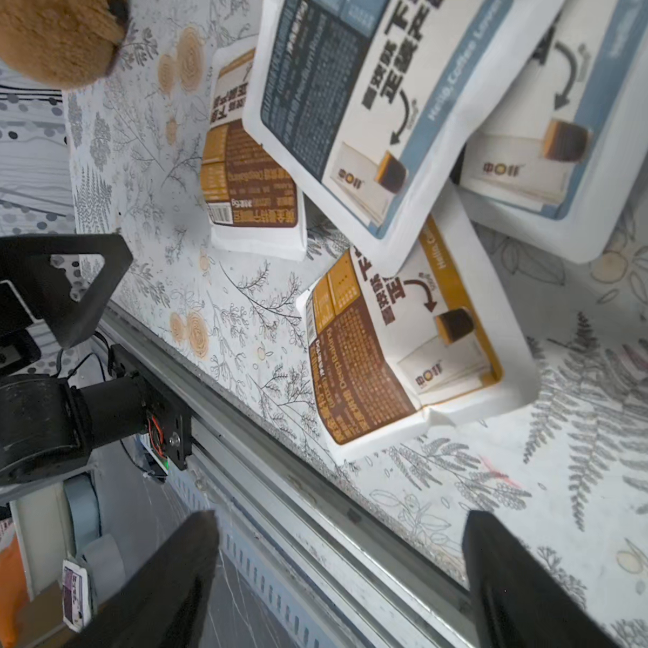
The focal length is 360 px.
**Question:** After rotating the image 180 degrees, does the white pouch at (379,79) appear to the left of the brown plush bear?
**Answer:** yes

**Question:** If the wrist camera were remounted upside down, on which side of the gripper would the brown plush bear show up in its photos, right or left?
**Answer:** right

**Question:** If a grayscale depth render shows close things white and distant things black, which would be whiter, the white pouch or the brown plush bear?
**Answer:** the white pouch

